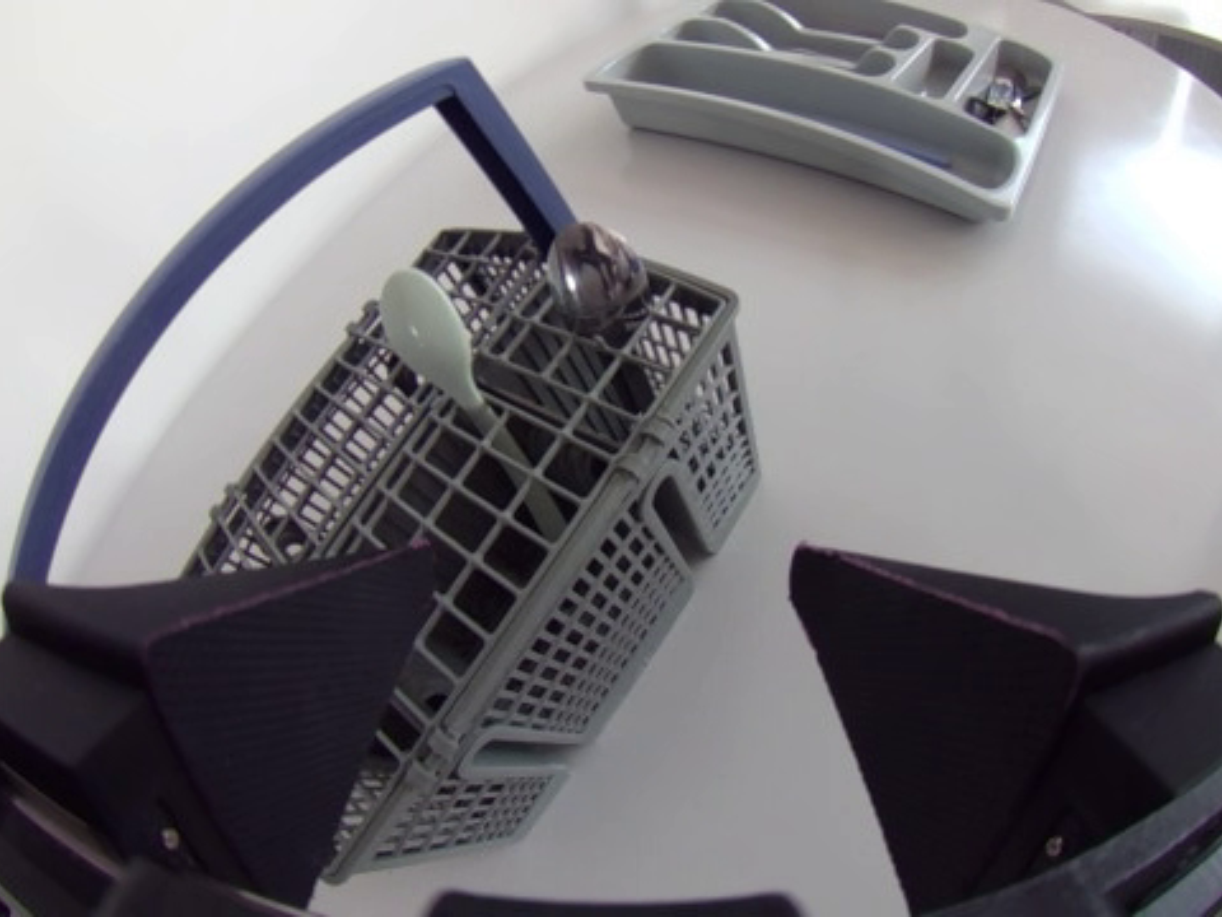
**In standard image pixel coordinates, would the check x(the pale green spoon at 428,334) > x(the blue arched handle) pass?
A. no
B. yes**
B

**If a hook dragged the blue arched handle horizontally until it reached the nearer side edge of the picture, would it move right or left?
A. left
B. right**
A

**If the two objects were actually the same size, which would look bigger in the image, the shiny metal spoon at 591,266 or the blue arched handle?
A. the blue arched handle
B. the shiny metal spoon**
A

